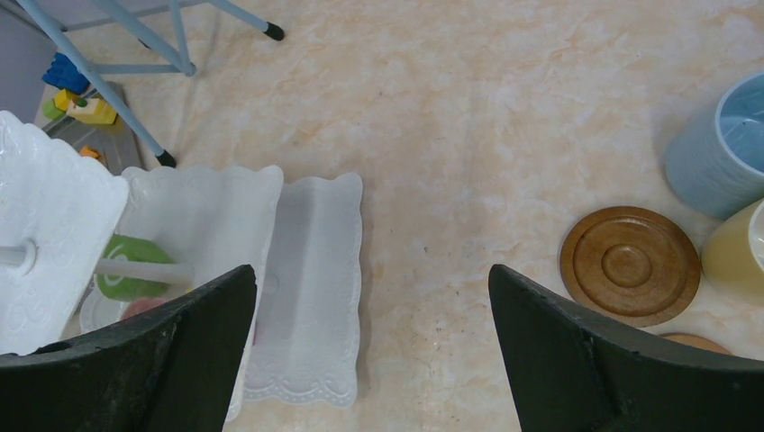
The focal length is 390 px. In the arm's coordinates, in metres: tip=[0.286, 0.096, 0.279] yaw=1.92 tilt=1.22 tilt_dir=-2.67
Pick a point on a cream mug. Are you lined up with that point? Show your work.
Cream mug: at (744, 252)
Where the gripper would land if lowered straight down: (458, 321)
Gap right in the image ≈ 0.207 m
Gap up in the image ≈ 0.035 m
Image right, in the arm's axes = (cos(yaw), sin(yaw)) = (cos(1.92), sin(1.92)) = (-0.342, 0.940)
Image up, in the arm's axes = (-sin(yaw), cos(yaw)) = (-0.940, -0.342)
Move = gap right × image right + gap up × image up = 0.207 × (-0.342, 0.940) + 0.035 × (-0.940, -0.342) = (-0.104, 0.183) m
Goal = tip + move = (0.286, 0.096) + (-0.104, 0.183) = (0.182, 0.279) m
Distance to move = √((-0.104)² + 0.183²) = 0.210 m
Lined up (within 0.02 m)? 0.210 ≥ 0.02, so no
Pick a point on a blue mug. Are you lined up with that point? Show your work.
Blue mug: at (722, 154)
Where the gripper would land if lowered straight down: (458, 321)
Gap right in the image ≈ 0.213 m
Gap up in the image ≈ 0.111 m
Image right, in the arm's axes = (cos(yaw), sin(yaw)) = (cos(1.92), sin(1.92)) = (-0.342, 0.940)
Image up, in the arm's axes = (-sin(yaw), cos(yaw)) = (-0.940, -0.342)
Move = gap right × image right + gap up × image up = 0.213 × (-0.342, 0.940) + 0.111 × (-0.940, -0.342) = (-0.177, 0.162) m
Goal = tip + move = (0.286, 0.096) + (-0.177, 0.162) = (0.109, 0.258) m
Distance to move = √((-0.177)² + 0.162²) = 0.240 m
Lined up (within 0.02 m)? 0.240 ≥ 0.02, so no
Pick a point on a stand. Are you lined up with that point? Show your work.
Stand: at (199, 216)
Where the gripper would land if lowered straight down: (458, 321)
Gap right in the image ≈ -0.211 m
Gap up in the image ≈ 0.086 m
Image right, in the arm's axes = (cos(yaw), sin(yaw)) = (cos(1.92), sin(1.92)) = (-0.342, 0.940)
Image up, in the arm's axes = (-sin(yaw), cos(yaw)) = (-0.940, -0.342)
Move = gap right × image right + gap up × image up = -0.211 × (-0.342, 0.940) + 0.086 × (-0.940, -0.342) = (-0.009, -0.228) m
Goal = tip + move = (0.286, 0.096) + (-0.009, -0.228) = (0.277, -0.132) m
Distance to move = √((-0.009)² + (-0.228)²) = 0.228 m
Lined up (within 0.02 m)? 0.228 ≥ 0.02, so no
